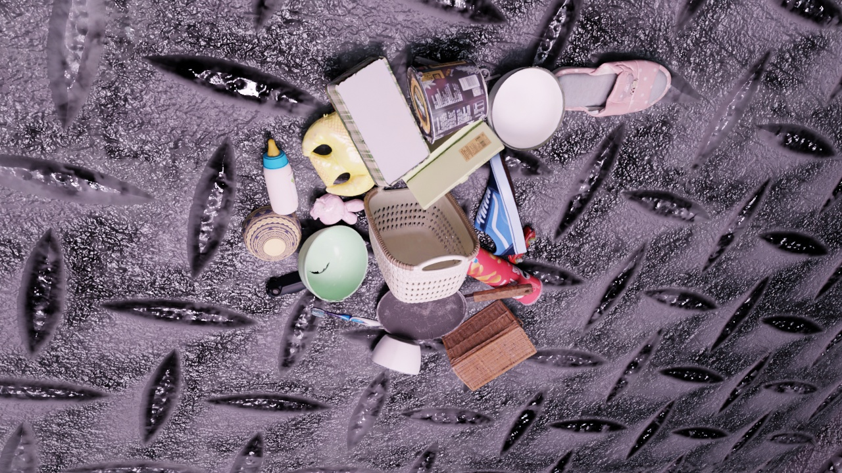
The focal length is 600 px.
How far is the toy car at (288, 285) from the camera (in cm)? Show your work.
Edges: (266, 289), (301, 280)
Real size parallel to the image plane ≈ 7.6 cm
Size in pixels = √((301 − 266)² + (289 − 280)²) = 36 px
Depth = focal length × real size / size in pixels = 600 × 7.6 / 36 = 126.7 cm
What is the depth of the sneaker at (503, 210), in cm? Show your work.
Edges: (494, 155), (520, 254)
Real size parallel to the image plane ≈ 21.2 cm
Size in pixels = √((520 − 494)² + (254 − 155)²) = 102 px
Depth = focal length × real size / size in pixels = 600 × 21.2 / 102 = 124.7 cm
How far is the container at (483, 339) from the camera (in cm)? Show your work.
Edges: (451, 366), (521, 322)
Real size parallel to the image plane ≈ 19.7 cm
Size in pixels = √((521 − 451)² + (366 − 322)²) = 83 px
Depth = focal length × real size / size in pixels = 600 × 19.7 / 83 = 142.4 cm
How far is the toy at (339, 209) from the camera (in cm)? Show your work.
Edges: (311, 208), (357, 217)
Real size parallel to the image plane ≈ 9.1 cm
Size in pixels = √((357 − 311)² + (217 − 208)²) = 47 px
Depth = focal length × real size / size in pixels = 600 × 9.1 / 47 = 116.2 cm
